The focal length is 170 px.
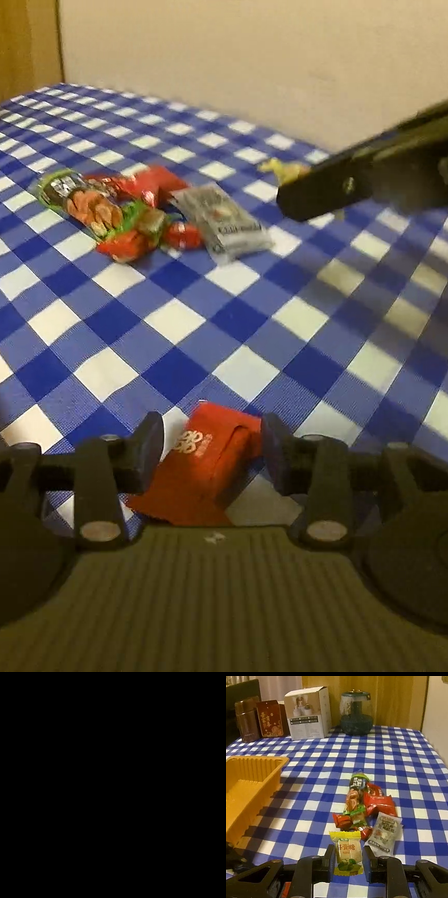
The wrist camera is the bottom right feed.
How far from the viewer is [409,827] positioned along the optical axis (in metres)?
0.287

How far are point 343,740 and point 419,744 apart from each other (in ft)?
0.871

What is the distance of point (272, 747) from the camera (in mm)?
614

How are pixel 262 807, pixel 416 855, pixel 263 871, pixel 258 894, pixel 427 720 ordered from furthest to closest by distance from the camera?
pixel 427 720, pixel 262 807, pixel 416 855, pixel 263 871, pixel 258 894

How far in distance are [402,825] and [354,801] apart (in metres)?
0.098

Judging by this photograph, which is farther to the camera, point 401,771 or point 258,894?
point 401,771

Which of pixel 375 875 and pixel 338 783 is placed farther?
pixel 338 783

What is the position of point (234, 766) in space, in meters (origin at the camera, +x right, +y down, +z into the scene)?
(-0.291, -0.065, 0.441)

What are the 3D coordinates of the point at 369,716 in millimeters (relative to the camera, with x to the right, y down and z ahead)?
(114, -256, 594)

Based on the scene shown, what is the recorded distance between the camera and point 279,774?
38.6cm

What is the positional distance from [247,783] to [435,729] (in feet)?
2.055

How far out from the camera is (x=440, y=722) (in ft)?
1.593

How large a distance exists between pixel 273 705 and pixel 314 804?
1.572 ft

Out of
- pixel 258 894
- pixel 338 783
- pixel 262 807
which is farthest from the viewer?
pixel 338 783

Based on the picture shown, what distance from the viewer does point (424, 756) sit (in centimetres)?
49.2

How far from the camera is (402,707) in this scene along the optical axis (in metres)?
0.640

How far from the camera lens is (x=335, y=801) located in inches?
14.02

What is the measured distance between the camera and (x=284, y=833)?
298 mm

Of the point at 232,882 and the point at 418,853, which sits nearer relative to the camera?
the point at 232,882

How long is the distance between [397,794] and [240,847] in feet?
1.090

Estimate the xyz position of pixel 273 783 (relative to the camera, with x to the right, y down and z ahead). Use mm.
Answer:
(-139, -10, 370)

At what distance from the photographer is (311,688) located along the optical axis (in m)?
0.577

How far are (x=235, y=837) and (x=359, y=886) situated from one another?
225 millimetres
